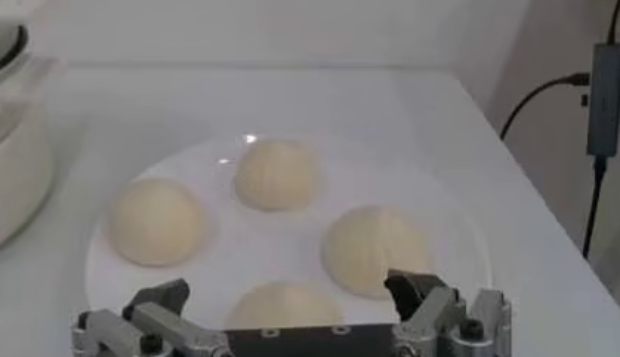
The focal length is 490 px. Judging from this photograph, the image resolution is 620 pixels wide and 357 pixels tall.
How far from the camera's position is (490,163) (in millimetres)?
557

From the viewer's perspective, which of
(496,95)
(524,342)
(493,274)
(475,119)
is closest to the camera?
(524,342)

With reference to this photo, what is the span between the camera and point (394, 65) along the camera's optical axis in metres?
0.742

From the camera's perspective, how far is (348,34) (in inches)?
27.88

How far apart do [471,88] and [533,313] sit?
45.3 cm

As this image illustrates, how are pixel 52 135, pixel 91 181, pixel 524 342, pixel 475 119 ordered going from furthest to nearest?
pixel 475 119 → pixel 52 135 → pixel 91 181 → pixel 524 342

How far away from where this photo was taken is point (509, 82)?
0.751 m

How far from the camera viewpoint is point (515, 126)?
2.402ft

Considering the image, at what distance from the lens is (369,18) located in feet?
2.273

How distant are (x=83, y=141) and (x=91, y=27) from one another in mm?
243

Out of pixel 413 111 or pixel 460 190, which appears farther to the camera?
pixel 413 111

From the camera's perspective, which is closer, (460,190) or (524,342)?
(524,342)

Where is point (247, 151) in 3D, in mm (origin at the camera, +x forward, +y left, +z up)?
(516, 67, 28)

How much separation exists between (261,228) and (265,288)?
80mm

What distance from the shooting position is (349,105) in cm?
64.9

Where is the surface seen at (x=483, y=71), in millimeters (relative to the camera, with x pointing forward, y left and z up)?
(744, -253, 158)

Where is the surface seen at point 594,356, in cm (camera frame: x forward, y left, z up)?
(35.3, -19.4, -12.2)

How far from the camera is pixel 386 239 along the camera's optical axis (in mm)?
389

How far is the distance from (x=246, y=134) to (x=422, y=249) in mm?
265

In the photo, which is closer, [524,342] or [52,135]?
[524,342]

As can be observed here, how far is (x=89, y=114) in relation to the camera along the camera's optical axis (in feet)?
1.956

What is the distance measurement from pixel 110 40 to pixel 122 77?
65mm

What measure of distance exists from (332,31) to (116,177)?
0.381 meters
